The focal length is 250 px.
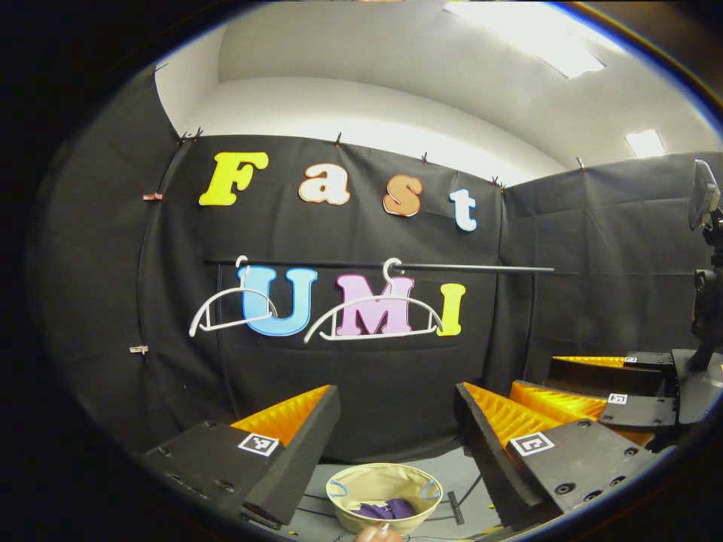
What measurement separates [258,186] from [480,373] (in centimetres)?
151.5

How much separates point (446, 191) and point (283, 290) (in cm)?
99.5

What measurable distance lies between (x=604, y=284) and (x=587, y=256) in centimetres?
17.5

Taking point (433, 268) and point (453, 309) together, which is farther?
point (453, 309)

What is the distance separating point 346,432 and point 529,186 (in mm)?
1776

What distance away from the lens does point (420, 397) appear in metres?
0.98

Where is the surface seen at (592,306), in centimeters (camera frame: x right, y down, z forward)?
(100.8, 17.5, 68.5)

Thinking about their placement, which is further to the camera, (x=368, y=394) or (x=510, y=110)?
(x=510, y=110)

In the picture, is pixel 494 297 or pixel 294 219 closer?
pixel 294 219

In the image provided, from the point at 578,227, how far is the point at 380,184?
3.346 ft

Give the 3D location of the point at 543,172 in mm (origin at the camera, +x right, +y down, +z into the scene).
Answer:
(1949, -1276, 1884)

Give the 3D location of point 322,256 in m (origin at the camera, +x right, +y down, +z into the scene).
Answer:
(-0.160, -0.068, 0.977)

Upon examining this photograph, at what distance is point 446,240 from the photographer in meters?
1.13

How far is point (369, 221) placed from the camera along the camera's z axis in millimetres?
1051

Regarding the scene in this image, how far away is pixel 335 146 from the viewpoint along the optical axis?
3.540 feet

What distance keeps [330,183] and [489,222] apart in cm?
90.2

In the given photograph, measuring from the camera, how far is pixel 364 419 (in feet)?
3.01

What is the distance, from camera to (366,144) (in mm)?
1146

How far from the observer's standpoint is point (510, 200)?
121.1 cm

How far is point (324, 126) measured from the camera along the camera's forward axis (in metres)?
1.49

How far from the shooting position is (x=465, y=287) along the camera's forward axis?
1.11m

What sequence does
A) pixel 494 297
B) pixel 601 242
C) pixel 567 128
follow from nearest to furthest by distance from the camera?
pixel 601 242
pixel 494 297
pixel 567 128

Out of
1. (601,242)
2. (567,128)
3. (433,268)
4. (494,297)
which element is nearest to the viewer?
(433,268)
